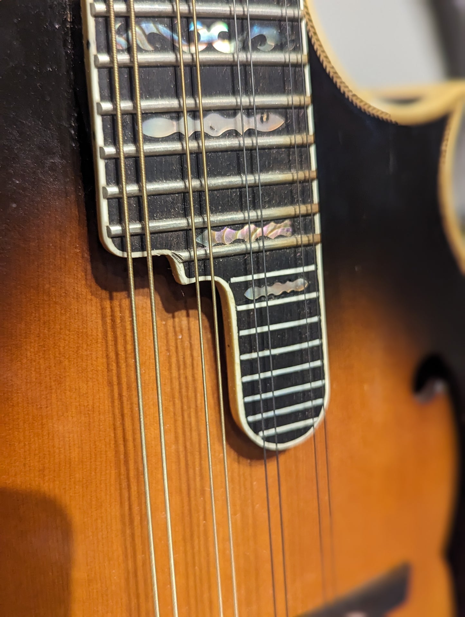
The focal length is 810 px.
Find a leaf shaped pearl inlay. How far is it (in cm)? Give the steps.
Pixel: (202, 32)
Edges: (116, 34), (280, 38)
Size in the image = √((280 − 116)² + (38 − 34)²) = 164 px
True size ≈ 3.0 cm
Depth = focal length × true size / size in the image = 810 × 3.0 / 164 = 14.8 cm
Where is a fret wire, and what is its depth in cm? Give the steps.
Pixel: (205, 104)
Edges: (96, 107), (309, 100)
Size in the image = √((309 − 96)² + (107 − 100)²) = 213 px
True size ≈ 3.9 cm
Depth = focal length × true size / size in the image = 810 × 3.9 / 213 = 14.8 cm
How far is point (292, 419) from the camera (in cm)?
16.2
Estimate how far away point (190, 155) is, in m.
0.145
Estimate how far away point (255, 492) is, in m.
0.163
